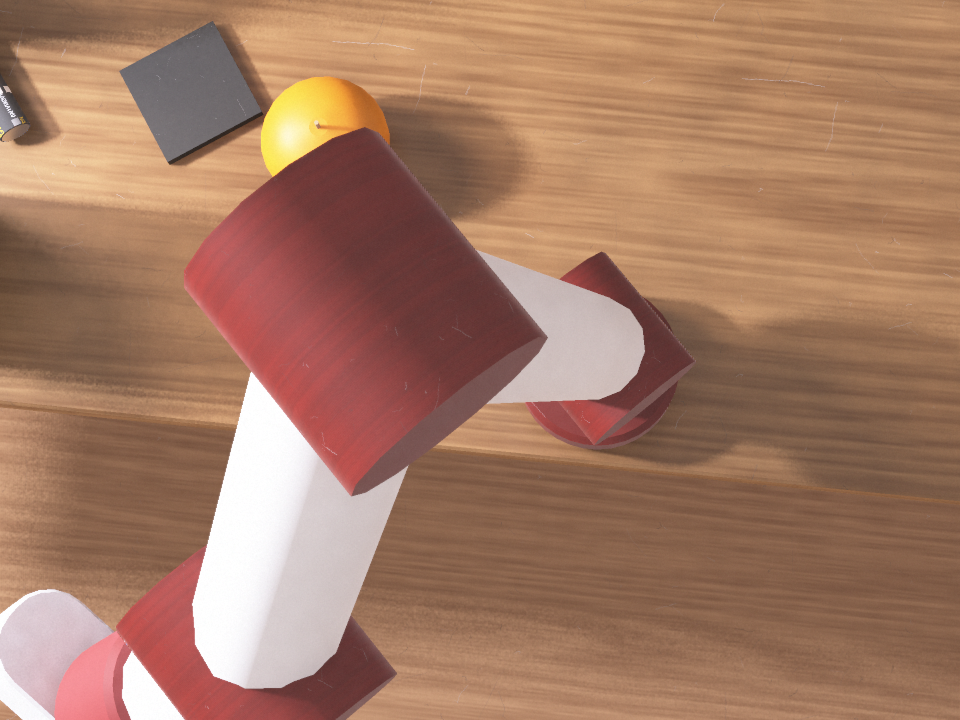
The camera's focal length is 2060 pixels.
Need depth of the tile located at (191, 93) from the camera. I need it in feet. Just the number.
4.2

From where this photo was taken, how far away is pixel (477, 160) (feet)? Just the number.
4.2

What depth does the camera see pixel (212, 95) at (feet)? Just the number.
4.2

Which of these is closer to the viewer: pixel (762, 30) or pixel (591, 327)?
pixel (591, 327)

